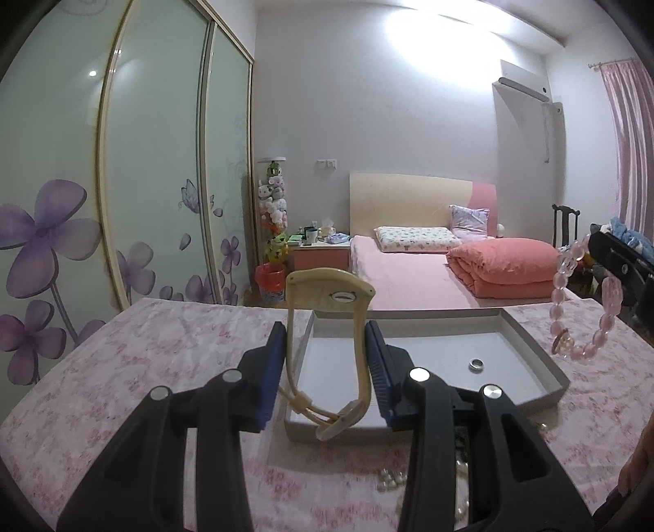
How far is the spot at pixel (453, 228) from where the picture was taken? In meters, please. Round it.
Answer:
2.0
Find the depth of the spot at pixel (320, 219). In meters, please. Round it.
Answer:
2.3
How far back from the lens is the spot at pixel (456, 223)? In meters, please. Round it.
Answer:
2.0
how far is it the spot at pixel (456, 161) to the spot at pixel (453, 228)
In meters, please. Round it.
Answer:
0.7
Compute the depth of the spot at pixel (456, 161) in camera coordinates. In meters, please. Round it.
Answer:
2.0
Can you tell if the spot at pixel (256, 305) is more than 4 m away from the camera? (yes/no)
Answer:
No
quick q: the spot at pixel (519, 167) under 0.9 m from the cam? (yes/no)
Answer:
No
